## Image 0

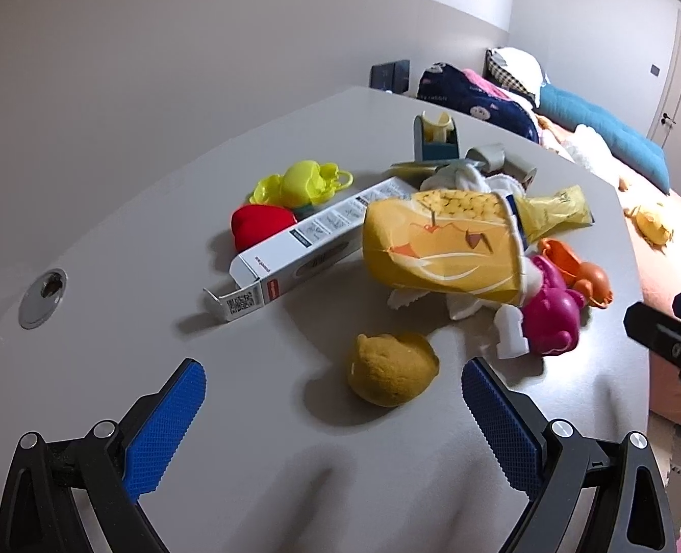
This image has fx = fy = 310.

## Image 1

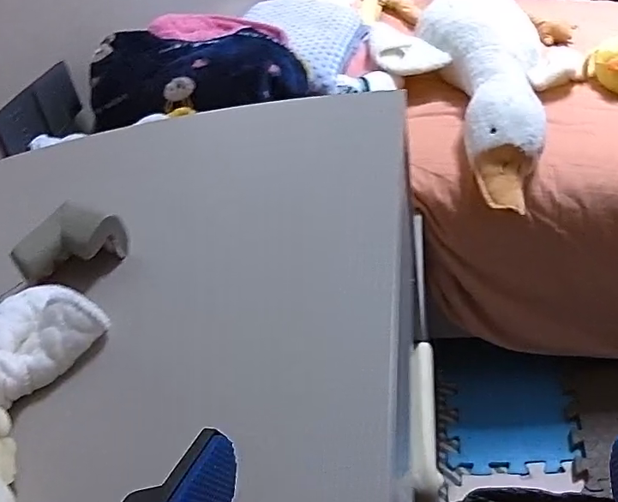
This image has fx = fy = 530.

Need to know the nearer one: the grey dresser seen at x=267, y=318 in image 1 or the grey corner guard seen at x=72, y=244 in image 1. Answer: grey dresser
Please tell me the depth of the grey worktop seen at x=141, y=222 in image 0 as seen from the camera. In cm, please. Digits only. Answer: 24.0
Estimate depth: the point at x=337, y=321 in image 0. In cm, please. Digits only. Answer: 18.3
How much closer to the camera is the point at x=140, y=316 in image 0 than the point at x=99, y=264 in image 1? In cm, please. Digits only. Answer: 14.5
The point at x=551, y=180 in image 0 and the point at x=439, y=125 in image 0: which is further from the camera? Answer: point at x=551, y=180 in image 0
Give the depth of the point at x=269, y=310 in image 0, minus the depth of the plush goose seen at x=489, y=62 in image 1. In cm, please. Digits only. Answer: -72.9
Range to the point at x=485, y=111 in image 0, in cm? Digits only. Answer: 55.9
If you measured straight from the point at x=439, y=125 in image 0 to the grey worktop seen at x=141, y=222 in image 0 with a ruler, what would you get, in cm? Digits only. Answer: 27.7
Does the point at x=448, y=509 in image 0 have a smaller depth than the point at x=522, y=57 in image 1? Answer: yes
